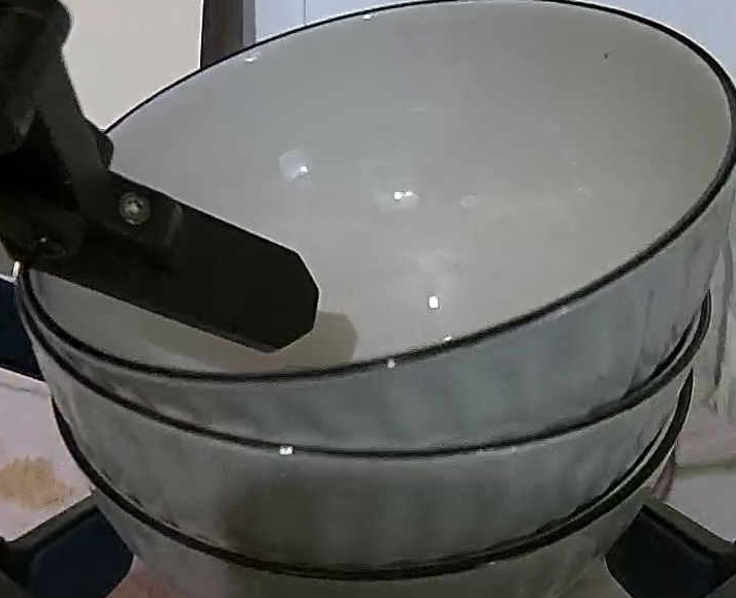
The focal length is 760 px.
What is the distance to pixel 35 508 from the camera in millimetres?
306

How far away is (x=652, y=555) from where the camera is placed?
100 millimetres

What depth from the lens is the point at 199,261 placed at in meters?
0.124

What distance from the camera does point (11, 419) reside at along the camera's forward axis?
0.372 metres

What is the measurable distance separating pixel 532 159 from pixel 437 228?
0.080 ft

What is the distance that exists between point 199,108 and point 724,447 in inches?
11.92

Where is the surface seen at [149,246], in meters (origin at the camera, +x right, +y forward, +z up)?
(-0.035, 0.118, 0.008)

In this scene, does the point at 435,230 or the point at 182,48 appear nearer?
the point at 435,230

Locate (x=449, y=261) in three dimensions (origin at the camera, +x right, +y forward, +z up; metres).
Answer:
(0.016, 0.154, 0.008)

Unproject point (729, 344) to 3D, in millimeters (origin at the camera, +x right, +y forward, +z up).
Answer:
(190, 371, -23)

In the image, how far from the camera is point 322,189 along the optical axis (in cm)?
16.1

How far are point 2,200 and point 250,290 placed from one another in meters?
0.048

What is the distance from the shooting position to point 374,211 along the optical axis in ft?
0.524

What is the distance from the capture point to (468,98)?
6.00 inches

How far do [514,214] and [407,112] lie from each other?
32mm

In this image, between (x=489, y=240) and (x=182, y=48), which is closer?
(x=489, y=240)

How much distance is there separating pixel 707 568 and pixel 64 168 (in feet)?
0.330

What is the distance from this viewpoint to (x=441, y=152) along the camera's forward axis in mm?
156

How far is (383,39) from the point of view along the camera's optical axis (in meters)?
0.157

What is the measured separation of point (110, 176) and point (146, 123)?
0.038 metres
